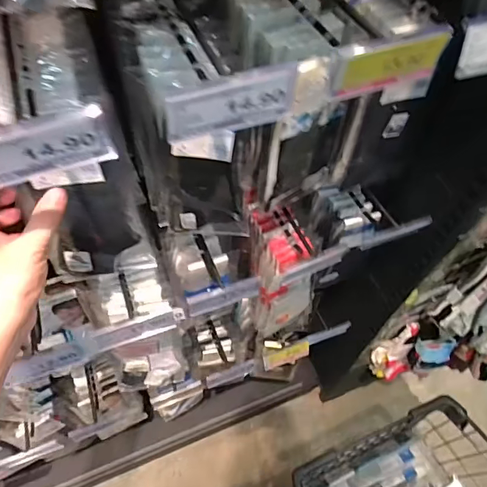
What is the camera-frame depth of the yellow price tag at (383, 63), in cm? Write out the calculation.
Opposite edges: (330, 73), (451, 37)
Physical size across the line of sight: about 10.0 cm
Size in the image = sqrt((451 - 330)^2 + (73 - 37)^2) = 126 px
Focal length: about 430 px
Depth = focal length * physical size / size in the image = 430 * 10.0 / 126 = 34.1 cm
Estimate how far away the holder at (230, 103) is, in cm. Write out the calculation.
Opposite edges: (165, 118), (294, 88)
Physical size across the line of sight: about 9.8 cm
Size in the image = sqrt((294 - 165)^2 + (118 - 88)^2) = 132 px
Depth = focal length * physical size / size in the image = 430 * 9.8 / 132 = 31.9 cm
